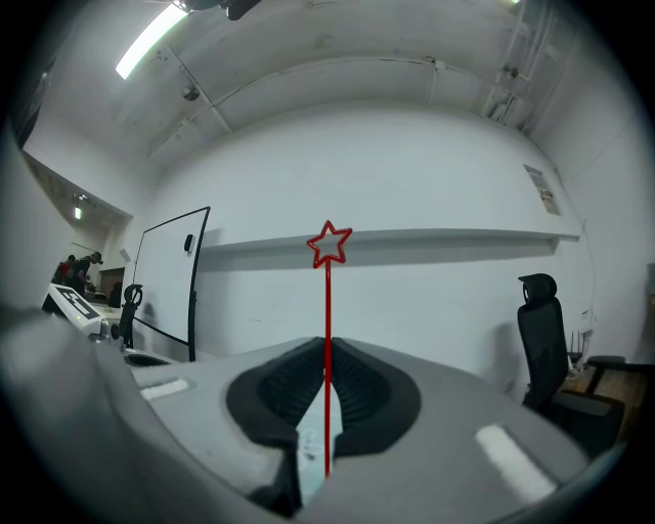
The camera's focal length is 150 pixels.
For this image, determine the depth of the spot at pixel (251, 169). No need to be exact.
Looks like 110 centimeters.

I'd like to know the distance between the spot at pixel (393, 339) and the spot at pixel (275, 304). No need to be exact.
Approximately 74 centimeters.

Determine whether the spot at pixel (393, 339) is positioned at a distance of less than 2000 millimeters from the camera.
Yes.

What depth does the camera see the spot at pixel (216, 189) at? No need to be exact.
The camera is 112 centimeters from the spot at pixel (216, 189).

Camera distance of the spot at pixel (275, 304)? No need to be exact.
Somewhere near 94 centimeters.

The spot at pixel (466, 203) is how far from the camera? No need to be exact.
I'd say 75 centimeters.

